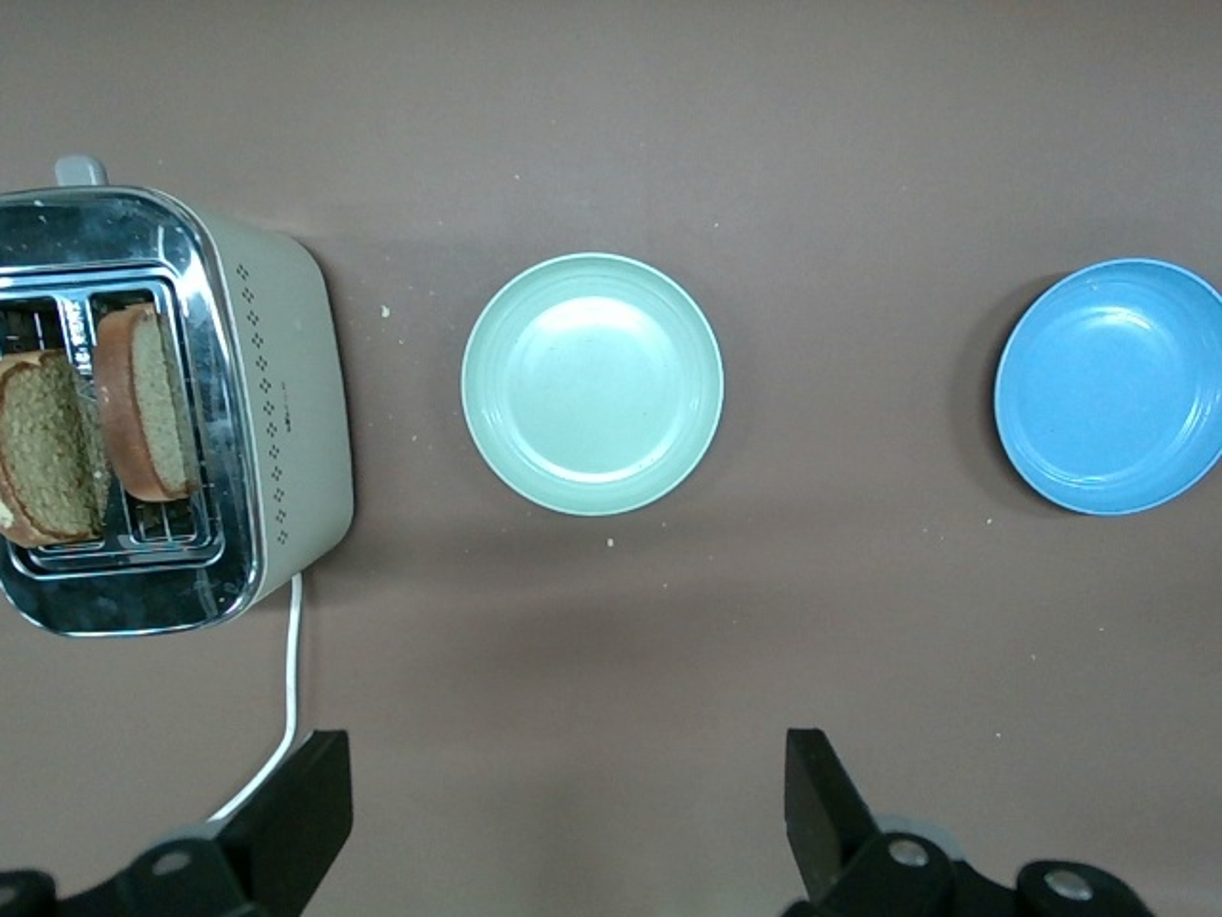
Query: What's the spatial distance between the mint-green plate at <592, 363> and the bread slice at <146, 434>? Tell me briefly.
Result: 30.8 cm or so.
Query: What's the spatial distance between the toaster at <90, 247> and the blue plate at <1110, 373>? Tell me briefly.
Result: 70.0 cm or so.
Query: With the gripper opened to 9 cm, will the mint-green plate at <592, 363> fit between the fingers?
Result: no
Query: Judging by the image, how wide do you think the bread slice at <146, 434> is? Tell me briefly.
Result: Probably around 3.9 cm.
